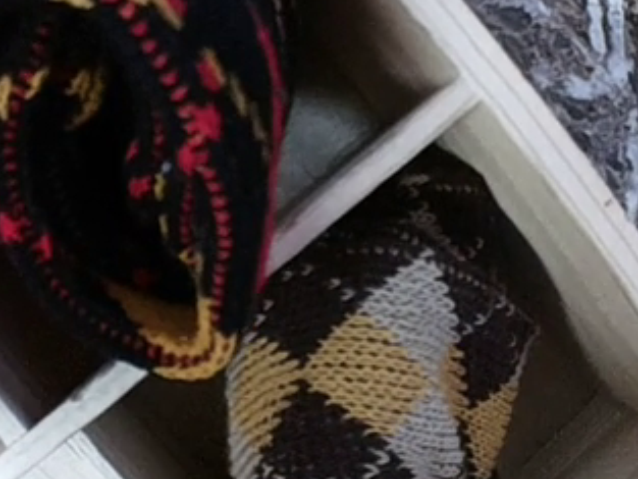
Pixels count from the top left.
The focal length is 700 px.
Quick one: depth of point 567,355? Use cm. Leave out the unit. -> 14
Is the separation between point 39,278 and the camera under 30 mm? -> nope
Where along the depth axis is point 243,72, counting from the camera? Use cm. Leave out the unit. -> 6
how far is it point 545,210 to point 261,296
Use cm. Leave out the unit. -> 4
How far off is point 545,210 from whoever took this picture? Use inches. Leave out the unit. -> 4
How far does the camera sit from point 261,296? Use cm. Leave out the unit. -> 9
